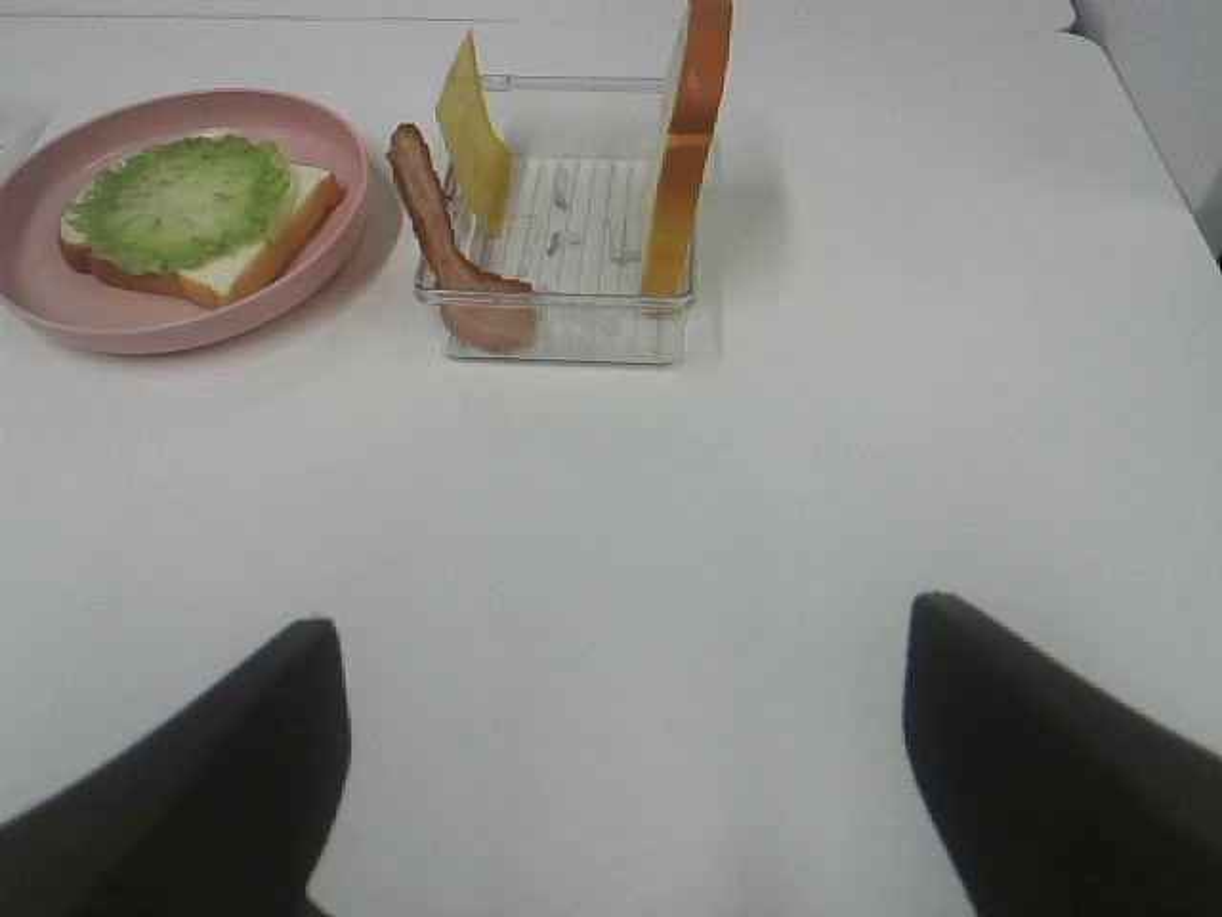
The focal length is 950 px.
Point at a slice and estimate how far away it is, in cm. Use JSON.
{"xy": [701, 48], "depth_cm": 41.1}
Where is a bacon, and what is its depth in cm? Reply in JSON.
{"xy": [499, 329], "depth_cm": 46.5}
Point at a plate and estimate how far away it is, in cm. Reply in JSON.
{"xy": [86, 314], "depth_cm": 49.9}
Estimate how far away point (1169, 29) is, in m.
0.573
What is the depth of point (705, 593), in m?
0.393
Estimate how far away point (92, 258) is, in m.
0.498
